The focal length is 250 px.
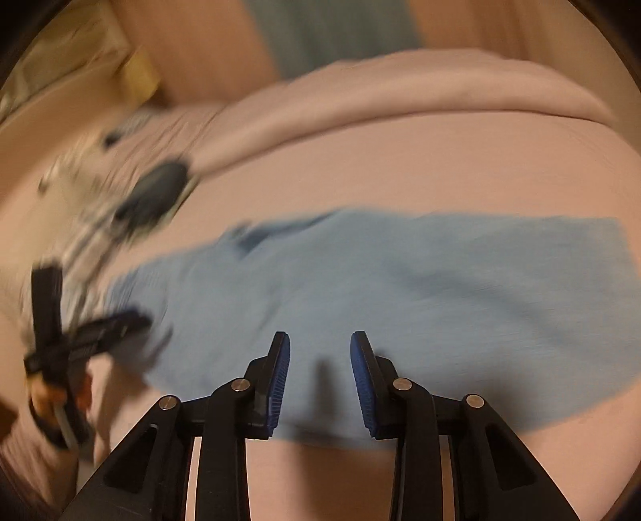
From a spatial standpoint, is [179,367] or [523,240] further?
[179,367]

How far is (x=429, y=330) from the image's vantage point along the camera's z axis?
130 millimetres

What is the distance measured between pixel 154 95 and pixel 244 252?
1.56 m

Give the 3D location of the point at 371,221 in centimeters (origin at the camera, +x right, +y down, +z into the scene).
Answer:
(4.2, -4.2, 19.8)

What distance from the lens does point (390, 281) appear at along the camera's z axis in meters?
0.16

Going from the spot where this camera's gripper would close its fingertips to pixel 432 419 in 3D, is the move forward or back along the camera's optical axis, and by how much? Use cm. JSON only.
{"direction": "back", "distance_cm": 7.1}

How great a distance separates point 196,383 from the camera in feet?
0.56

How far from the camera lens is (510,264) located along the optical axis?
12.9cm

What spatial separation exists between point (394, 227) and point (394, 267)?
1.53 inches

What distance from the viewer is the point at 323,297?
0.17 metres

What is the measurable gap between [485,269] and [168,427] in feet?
0.59

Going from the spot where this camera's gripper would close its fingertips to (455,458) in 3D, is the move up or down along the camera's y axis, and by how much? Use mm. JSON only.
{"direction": "down", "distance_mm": 22}

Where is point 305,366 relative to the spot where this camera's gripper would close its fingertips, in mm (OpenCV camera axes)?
(-11, 23, 19)

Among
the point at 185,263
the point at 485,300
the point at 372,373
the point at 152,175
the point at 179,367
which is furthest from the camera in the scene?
the point at 152,175

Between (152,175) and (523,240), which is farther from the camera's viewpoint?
(152,175)

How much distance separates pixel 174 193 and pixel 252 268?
0.45m

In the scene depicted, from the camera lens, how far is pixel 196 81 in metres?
0.92

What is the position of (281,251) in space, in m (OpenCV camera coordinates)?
(-0.036, -0.018, 0.219)

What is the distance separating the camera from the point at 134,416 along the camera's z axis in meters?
0.18

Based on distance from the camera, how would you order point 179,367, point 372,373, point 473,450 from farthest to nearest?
1. point 179,367
2. point 372,373
3. point 473,450

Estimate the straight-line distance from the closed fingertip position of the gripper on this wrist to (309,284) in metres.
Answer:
0.06

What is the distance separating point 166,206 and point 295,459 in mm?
571

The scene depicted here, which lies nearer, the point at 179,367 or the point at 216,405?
the point at 216,405

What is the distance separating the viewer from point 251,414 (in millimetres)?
67

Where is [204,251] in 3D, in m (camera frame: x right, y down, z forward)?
(-0.138, -0.024, 0.270)

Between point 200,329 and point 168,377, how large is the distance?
2.38 inches

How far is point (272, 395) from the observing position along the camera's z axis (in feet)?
0.25
